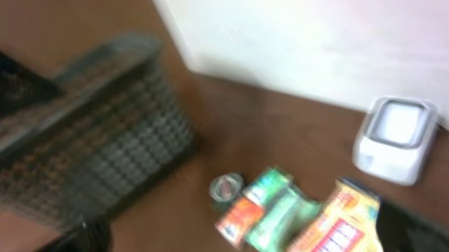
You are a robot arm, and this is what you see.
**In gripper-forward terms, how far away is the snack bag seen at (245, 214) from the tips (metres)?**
0.28 m.

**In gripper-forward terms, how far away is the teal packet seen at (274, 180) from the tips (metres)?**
0.33 m.

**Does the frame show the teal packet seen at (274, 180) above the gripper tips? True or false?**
True.

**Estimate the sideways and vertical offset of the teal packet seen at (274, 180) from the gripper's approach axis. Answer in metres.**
0.07 m to the right and 0.21 m down.

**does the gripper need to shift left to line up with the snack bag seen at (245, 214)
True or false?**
False.

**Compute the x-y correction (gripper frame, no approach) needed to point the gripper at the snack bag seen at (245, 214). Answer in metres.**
0.01 m to the right and 0.24 m down.

